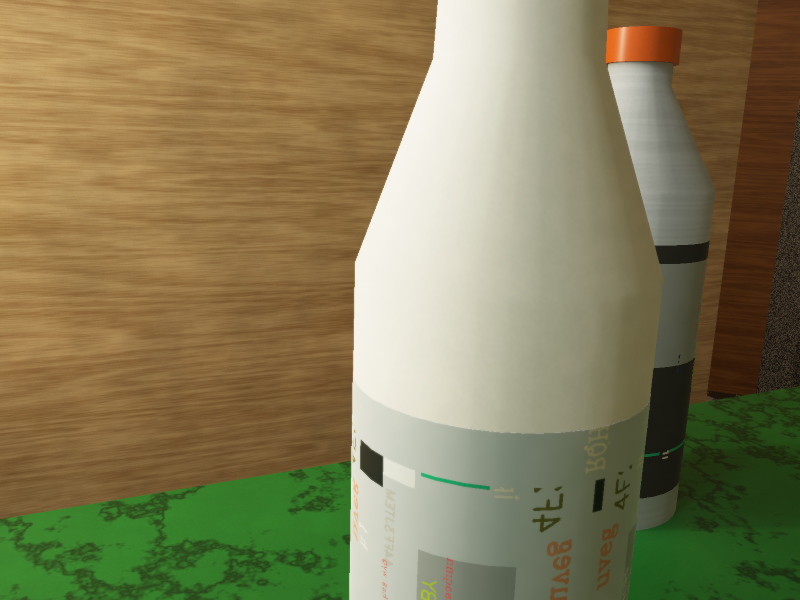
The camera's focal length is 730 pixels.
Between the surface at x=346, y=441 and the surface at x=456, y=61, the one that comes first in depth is the surface at x=456, y=61.
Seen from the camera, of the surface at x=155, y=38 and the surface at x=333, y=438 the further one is the surface at x=333, y=438.
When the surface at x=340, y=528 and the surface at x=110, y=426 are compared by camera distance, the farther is the surface at x=110, y=426.
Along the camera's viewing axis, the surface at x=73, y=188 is 22.6 in out.
